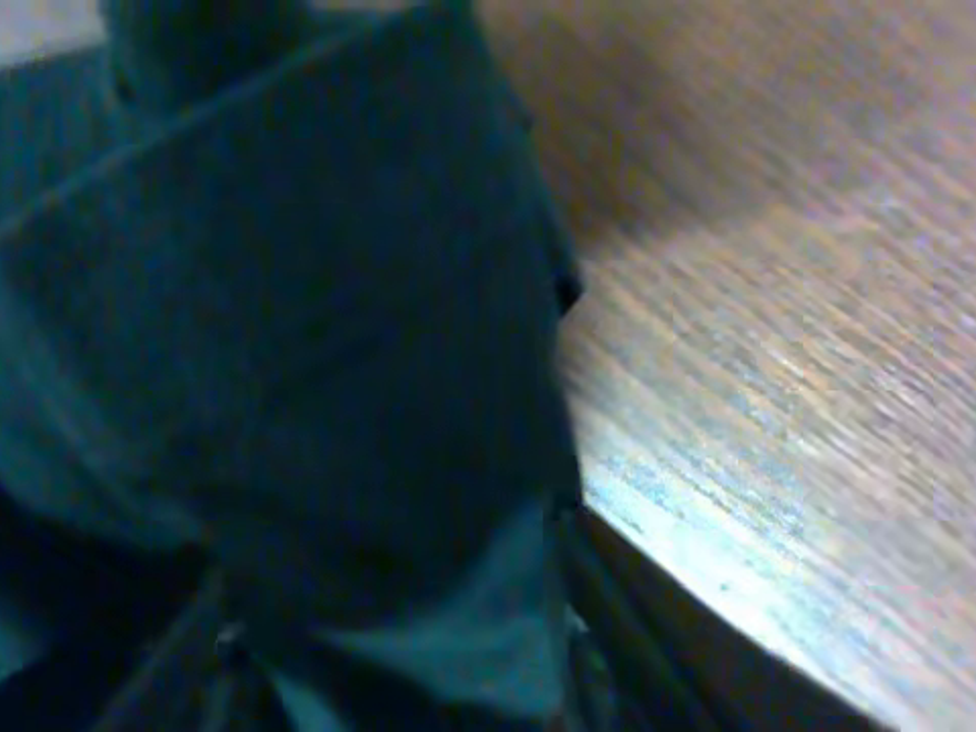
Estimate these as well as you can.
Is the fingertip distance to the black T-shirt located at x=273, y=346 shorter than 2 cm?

no

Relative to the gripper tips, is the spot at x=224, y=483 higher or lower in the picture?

higher

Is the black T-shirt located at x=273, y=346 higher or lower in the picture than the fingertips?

higher

